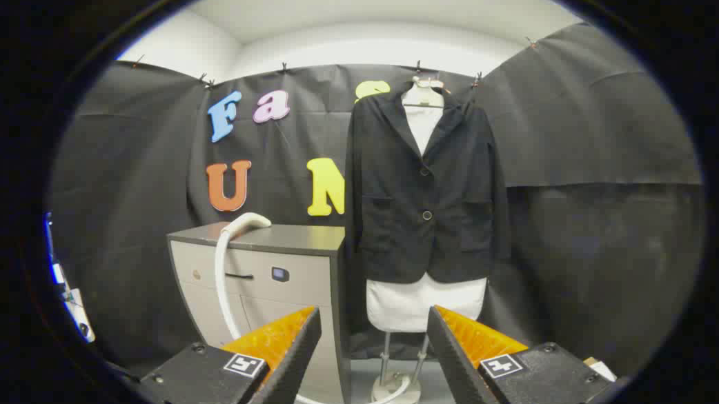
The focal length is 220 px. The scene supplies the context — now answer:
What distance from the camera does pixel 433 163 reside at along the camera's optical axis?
0.540m

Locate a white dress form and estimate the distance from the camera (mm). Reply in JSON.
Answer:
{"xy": [423, 303], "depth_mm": 489}

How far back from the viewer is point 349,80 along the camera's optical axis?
1036mm

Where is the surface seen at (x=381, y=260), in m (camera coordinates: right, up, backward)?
(0.052, -0.163, -0.524)

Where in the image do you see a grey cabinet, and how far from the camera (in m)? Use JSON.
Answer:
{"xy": [270, 275], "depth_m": 0.450}

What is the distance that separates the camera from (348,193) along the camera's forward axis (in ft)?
1.952

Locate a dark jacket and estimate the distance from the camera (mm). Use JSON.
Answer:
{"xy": [425, 193], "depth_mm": 529}

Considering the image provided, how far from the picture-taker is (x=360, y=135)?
1.929 ft

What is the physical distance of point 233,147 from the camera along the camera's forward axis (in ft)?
3.397

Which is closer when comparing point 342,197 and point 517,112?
point 517,112

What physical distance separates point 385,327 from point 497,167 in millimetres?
595

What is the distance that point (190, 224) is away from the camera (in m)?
1.041

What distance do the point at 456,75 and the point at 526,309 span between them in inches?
57.82

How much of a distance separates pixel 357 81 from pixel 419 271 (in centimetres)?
110.4

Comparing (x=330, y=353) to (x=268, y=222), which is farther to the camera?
(x=268, y=222)

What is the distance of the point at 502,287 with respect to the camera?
0.795 m

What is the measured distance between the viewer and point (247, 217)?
62.2 centimetres

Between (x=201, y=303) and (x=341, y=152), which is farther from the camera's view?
(x=341, y=152)

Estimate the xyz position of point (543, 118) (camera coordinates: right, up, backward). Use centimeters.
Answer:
(63.6, 37.5, -52.9)

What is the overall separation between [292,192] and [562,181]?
112.1 centimetres
